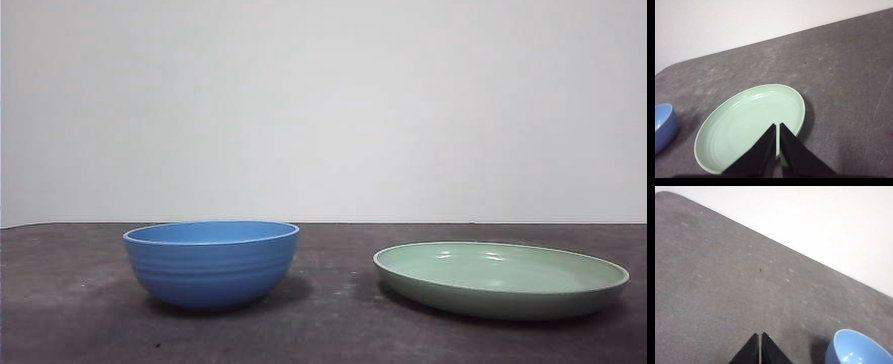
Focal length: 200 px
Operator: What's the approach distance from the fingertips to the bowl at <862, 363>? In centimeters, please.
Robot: 16.0
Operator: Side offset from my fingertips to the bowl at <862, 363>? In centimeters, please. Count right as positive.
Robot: 16.5
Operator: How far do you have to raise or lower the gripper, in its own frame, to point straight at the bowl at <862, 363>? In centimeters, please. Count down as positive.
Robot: 15.4
